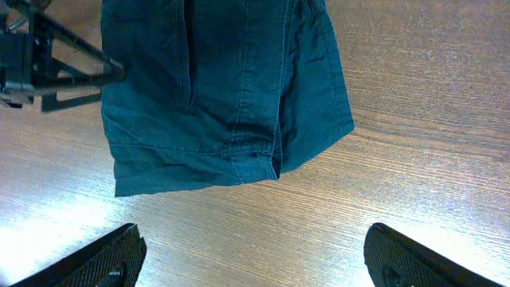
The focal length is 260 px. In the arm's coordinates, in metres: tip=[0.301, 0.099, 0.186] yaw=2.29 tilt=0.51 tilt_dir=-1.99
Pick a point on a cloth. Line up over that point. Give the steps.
Cloth: pixel (225, 110)
Spot straight below the gripper: (294, 179)
Offset right in the image ~ -0.065 m
Offset up in the image ~ 0.072 m
Image right, in the arm's axes = (cos(yaw), sin(yaw)) = (cos(2.29), sin(2.29)) = (-0.659, 0.752)
Image up, in the arm's axes = (-sin(yaw), cos(yaw)) = (-0.752, -0.659)
Move = offset right * image right + offset up * image up = -0.065 * (-0.659, 0.752) + 0.072 * (-0.752, -0.659) = (-0.011, -0.096) m
Goal = tip + move = (0.301, 0.099) + (-0.011, -0.096) = (0.290, 0.003) m
Length of the move = sqrt((-0.011)**2 + (-0.096)**2) = 0.097 m
Lined up before the move (within 0.02 m)? 0.097 >= 0.02, so no
